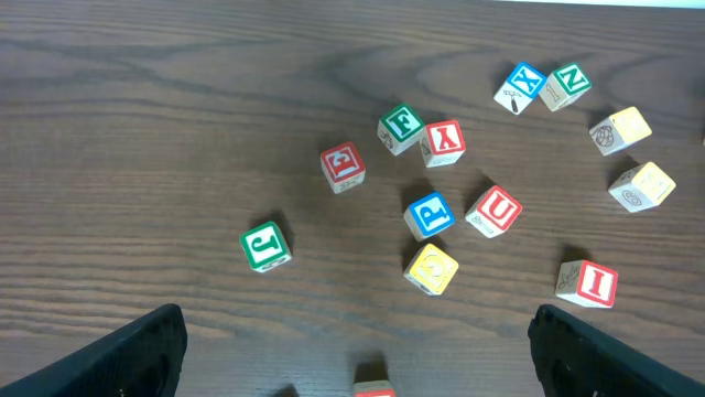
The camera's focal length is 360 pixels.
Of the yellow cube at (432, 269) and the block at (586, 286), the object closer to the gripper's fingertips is the yellow cube.
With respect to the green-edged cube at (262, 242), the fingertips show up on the right side of the frame.
